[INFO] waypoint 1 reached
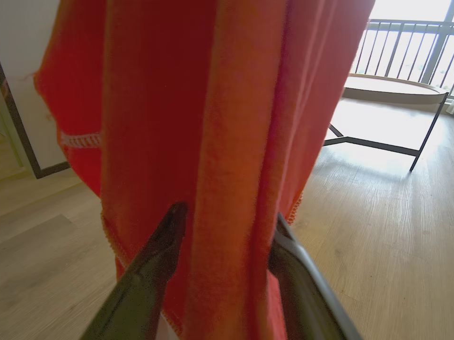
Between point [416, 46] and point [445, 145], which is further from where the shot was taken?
point [416, 46]
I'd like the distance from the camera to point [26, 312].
~58 centimeters
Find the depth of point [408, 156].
~153 centimeters
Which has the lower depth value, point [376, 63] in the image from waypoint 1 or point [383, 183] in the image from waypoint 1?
point [383, 183] in the image from waypoint 1
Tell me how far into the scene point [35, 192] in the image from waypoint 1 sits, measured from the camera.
~106 centimeters
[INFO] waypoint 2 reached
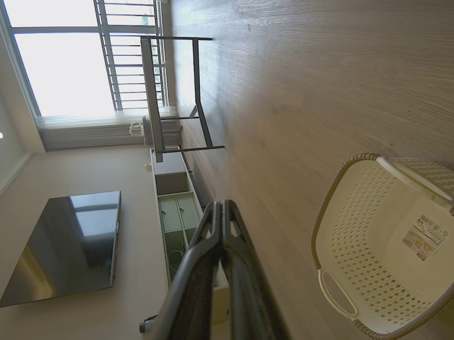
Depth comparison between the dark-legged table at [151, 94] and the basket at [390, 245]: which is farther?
the dark-legged table
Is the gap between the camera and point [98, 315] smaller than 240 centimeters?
yep
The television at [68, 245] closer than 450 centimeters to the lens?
yep
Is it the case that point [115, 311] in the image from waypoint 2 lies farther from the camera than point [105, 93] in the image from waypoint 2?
nope
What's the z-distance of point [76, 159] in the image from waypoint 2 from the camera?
~312 centimeters
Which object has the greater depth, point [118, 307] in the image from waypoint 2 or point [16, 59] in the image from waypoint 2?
point [16, 59] in the image from waypoint 2
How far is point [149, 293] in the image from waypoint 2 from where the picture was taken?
~165 centimeters
